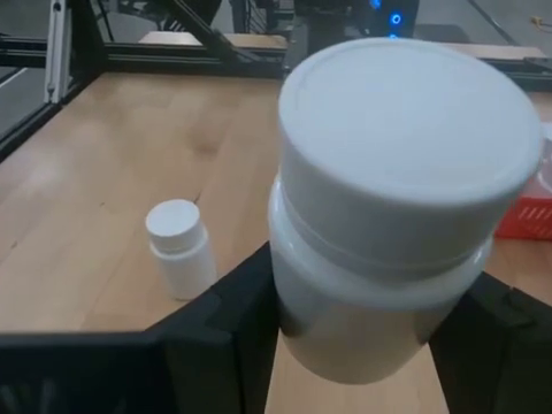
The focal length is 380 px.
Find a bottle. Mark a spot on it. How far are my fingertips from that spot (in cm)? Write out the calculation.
Where the fingertips would meet: at (345, 273), depth: about 10.9 cm
Bottle: at (178, 235), depth: about 24.4 cm
Forward = object depth - fingertip depth = 24.4 - 10.9 = 13.5 cm
Right of the fingertips: about -9.5 cm
Down from the fingertips: about -0.2 cm
Straight-line distance = sqrt(forward^2 + right^2 + down^2) = sqrt(13.5^2 + (-9.5)^2 + (-0.2)^2) = 16.5 cm
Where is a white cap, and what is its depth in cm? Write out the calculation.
Pixel: (411, 124)
Opposite edges: (282, 152), (541, 152)
Apparent size = 541 - 282 = 259 px
True size: about 3.6 cm
Distance from the camera = focal length * true size / apparent size = 380 * 3.6 / 259 = 5.3 cm
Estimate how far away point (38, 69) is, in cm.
58.3
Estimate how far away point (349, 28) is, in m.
0.529
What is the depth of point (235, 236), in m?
0.336
